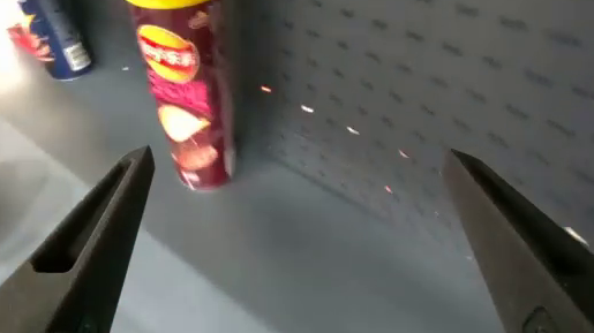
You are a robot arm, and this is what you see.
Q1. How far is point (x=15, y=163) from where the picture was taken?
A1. 408 mm

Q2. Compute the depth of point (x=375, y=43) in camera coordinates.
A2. 272 mm

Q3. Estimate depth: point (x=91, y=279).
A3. 77 mm

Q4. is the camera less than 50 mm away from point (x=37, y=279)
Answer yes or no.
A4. no

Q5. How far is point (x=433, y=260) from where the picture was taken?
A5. 369 mm

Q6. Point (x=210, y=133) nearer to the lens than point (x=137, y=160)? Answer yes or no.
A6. no

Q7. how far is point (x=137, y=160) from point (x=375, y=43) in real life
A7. 211 mm

